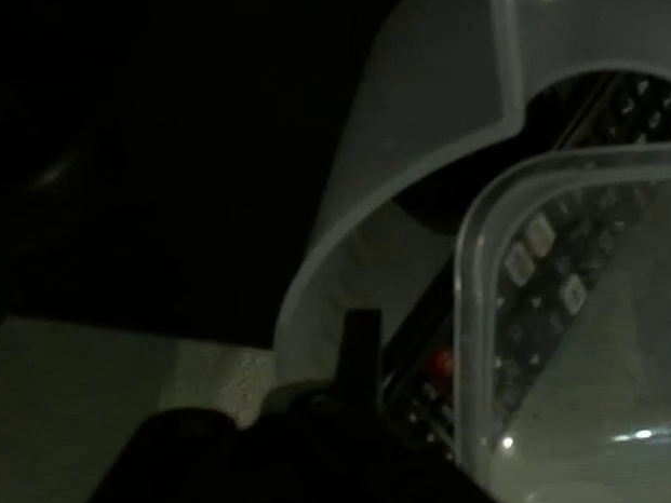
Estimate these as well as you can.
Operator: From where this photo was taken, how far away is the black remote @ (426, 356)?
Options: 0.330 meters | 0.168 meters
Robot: 0.168 meters
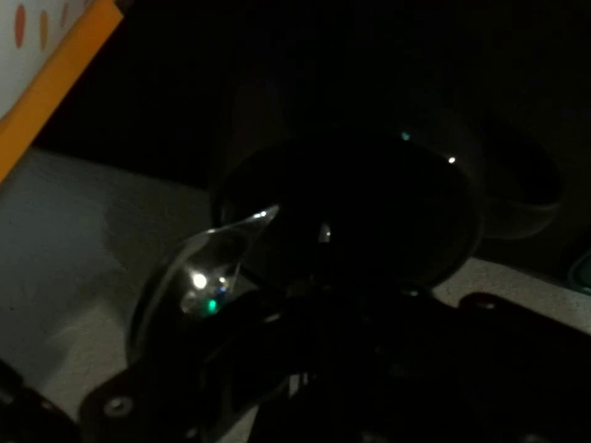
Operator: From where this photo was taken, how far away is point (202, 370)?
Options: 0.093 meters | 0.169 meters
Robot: 0.093 meters
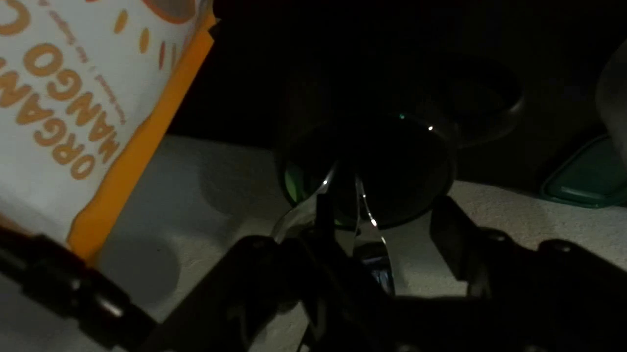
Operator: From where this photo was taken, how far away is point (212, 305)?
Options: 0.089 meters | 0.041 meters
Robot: 0.089 meters
